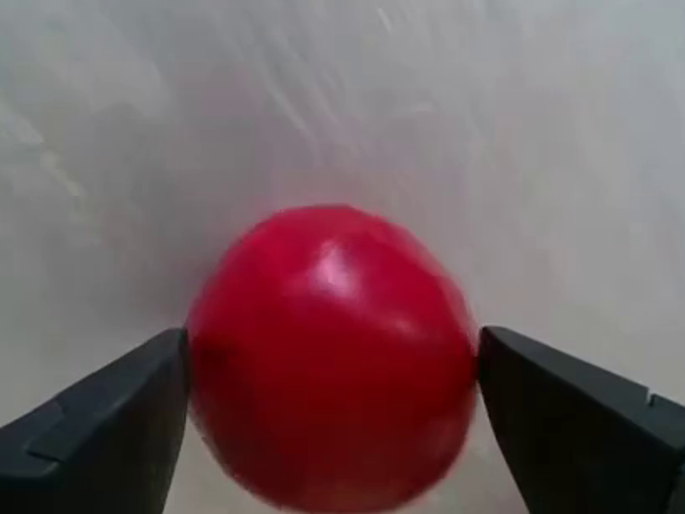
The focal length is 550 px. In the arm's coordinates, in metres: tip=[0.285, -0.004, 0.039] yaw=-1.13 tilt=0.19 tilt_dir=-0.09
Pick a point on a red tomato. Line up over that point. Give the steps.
Red tomato: at (332, 330)
Spot straight below the gripper: (342, 350)
Error right in the picture ≈ -0.003 m
Error up in the picture ≈ 0.006 m
Picture right, in the arm's axes = (cos(yaw), sin(yaw)) = (cos(-1.13), sin(-1.13)) = (0.427, -0.904)
Picture up, in the arm's axes = (-sin(yaw), cos(yaw)) = (0.904, 0.427)
Move = error right × picture right + error up × picture up = -0.003 × (0.427, -0.904) + 0.006 × (0.904, 0.427) = (0.004, 0.005) m
New position = tip + move = (0.285, -0.004) + (0.004, 0.005) = (0.289, 0.001) m
Length of the move = √(0.004² + 0.005²) = 0.006 m
Lined up before the move (within 0.02 m)? 0.006 < 0.02, so yes
